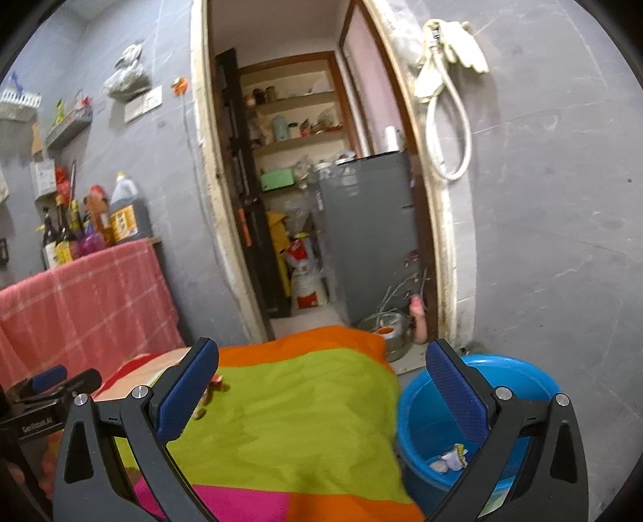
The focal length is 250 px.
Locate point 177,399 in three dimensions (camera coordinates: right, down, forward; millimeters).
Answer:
(-50, 46, 67)

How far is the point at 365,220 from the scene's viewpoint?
1104 mm

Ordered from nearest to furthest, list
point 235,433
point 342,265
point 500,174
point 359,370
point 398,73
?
point 235,433 → point 359,370 → point 500,174 → point 398,73 → point 342,265

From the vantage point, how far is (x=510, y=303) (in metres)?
0.61

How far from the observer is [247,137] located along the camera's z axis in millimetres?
1437

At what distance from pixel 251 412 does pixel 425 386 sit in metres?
0.27

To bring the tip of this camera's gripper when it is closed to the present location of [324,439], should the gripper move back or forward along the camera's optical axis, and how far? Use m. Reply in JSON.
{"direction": "forward", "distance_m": 0.051}

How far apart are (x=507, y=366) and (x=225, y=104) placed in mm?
1856

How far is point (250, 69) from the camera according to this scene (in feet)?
4.99

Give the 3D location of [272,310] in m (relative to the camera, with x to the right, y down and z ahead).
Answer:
(-0.313, 0.290, 1.628)

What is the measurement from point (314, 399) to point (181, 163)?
75.2 cm

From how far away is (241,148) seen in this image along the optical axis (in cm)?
139.0

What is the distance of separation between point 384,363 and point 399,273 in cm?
83.5

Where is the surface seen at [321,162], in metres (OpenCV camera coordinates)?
(0.017, -0.845, 1.862)

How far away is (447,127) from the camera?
0.65m

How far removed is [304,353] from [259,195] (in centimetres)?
134.6

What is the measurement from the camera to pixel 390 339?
3.108 ft

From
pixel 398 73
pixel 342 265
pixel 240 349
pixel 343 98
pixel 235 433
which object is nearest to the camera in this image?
pixel 235 433

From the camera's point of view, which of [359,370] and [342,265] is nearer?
[359,370]

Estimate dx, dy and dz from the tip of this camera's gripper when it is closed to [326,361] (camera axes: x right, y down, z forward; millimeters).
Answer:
(8, 84, 172)

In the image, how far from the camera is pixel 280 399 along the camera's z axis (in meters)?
0.25

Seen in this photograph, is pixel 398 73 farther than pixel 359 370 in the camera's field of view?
Yes

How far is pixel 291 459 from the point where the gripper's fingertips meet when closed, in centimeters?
13.4

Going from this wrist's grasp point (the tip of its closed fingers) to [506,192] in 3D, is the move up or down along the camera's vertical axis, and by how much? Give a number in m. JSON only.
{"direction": "up", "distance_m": 0.251}

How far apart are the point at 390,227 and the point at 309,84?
1.58 meters

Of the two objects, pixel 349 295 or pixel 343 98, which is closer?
pixel 349 295

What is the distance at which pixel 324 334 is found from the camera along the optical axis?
0.38m
